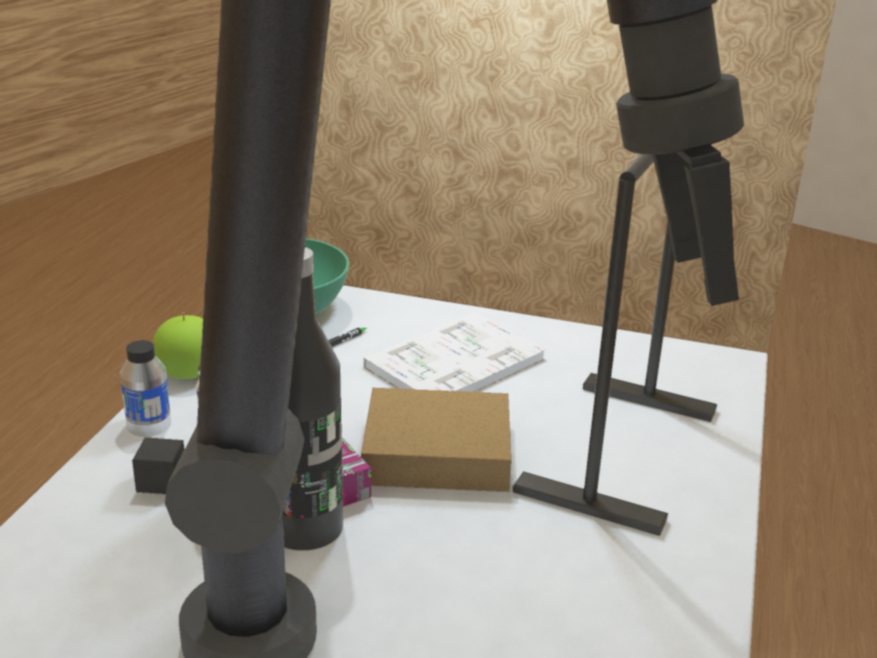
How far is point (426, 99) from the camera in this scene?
1624 millimetres

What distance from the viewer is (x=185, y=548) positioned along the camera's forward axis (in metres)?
1.059

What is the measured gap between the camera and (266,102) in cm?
69.0

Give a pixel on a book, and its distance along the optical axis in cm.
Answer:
[455, 356], 137.4 cm

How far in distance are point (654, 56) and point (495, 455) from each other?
557 millimetres

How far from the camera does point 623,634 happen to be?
974 millimetres

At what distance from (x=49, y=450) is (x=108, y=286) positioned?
0.843 metres

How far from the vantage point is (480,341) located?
141.2 centimetres

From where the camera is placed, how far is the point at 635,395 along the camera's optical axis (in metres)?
1.313

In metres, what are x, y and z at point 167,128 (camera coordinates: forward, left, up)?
(4.235, 1.056, 0.782)

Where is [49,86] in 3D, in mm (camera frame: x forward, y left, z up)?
(3730, 1335, 833)

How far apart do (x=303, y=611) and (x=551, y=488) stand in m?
0.321

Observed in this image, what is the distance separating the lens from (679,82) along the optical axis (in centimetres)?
68.2

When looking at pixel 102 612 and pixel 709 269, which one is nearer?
pixel 709 269

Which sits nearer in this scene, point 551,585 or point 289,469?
point 289,469

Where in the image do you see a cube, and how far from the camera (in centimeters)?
(155, 463), 111.4 centimeters

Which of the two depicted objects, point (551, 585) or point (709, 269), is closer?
point (709, 269)

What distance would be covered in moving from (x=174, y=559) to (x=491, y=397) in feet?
1.309

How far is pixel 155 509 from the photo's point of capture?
1.111m
